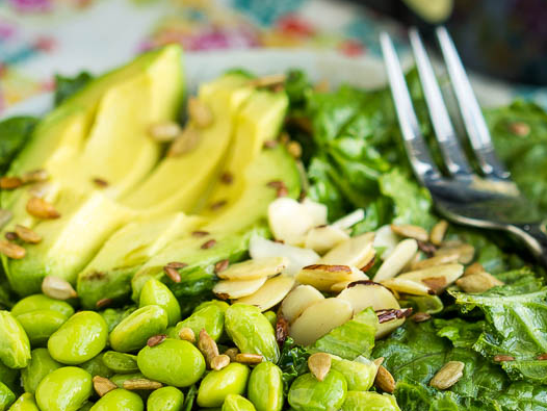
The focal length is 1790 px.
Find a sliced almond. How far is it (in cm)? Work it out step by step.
Location: (284, 252)
Endpoints: (250, 243), (317, 261)
Size in the image = √((317 - 250)² + (261 - 243)²) = 69 px
Real size ≈ 1.5 cm
Depth = focal length × real size / size in the image = 1790 × 1.5 / 69 = 38.9 cm
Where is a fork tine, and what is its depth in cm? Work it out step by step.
Location: (470, 108)
Endpoints: (439, 27), (496, 176)
Size in the image = √((496 - 439)² + (176 - 27)²) = 160 px
Real size ≈ 3.9 cm
Depth = focal length × real size / size in the image = 1790 × 3.9 / 160 = 43.6 cm
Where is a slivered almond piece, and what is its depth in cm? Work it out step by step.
Location: (255, 268)
Endpoints: (223, 275), (287, 262)
Size in the image = √((287 - 223)² + (275 - 262)²) = 65 px
Real size ≈ 1.4 cm
Depth = focal length × real size / size in the image = 1790 × 1.4 / 65 = 38.6 cm
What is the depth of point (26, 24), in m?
0.565
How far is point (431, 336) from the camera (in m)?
0.376
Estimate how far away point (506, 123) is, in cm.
44.5
